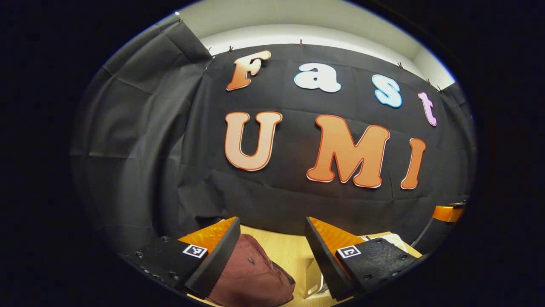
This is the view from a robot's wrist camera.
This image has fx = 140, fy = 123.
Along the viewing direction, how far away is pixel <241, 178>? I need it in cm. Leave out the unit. 63.2
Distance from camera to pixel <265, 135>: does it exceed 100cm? Nope
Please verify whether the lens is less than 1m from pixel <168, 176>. Yep
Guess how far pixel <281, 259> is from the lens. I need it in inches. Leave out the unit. 16.5
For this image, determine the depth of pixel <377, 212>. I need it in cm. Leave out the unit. 47.8
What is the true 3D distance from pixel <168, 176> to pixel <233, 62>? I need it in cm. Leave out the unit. 91.7
